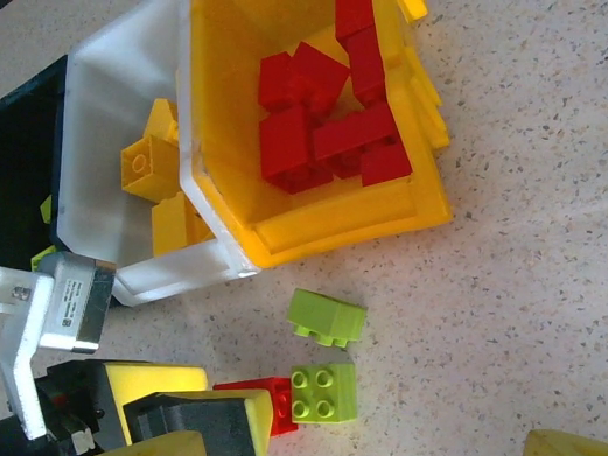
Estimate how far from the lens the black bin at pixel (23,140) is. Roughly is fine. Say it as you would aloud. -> Three hundred ninety millimetres
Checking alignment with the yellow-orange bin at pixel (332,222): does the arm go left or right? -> Left
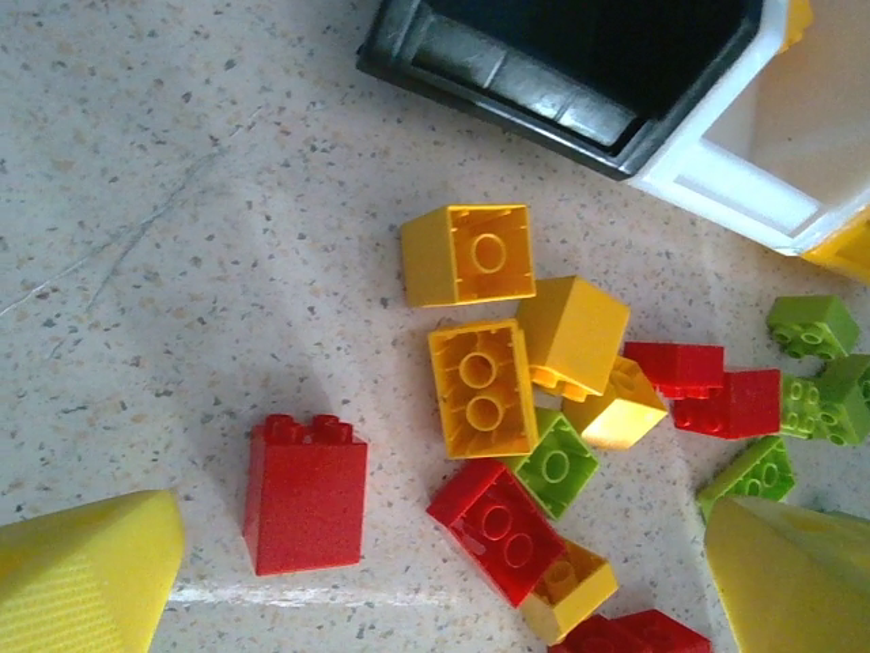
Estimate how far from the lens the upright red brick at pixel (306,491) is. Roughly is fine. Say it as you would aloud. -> One hundred fifty-eight millimetres
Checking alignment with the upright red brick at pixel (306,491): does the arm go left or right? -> Left
